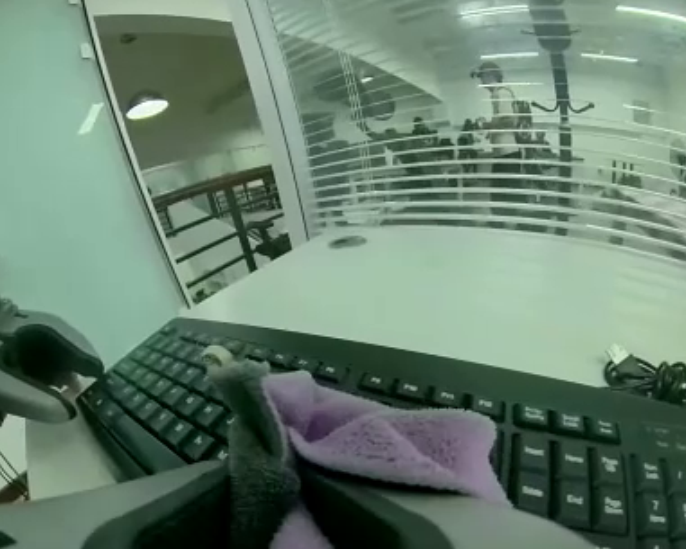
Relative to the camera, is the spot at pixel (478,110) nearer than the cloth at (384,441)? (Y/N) N.
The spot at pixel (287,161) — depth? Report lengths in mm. 577 millimetres.
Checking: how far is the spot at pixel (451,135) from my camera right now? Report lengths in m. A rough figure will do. 0.44 metres.
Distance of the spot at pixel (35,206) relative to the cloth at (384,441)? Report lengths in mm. 1394 millimetres.
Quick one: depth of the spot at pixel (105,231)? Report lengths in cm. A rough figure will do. 92 centimetres.
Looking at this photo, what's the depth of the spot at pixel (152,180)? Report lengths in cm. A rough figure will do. 275 centimetres.
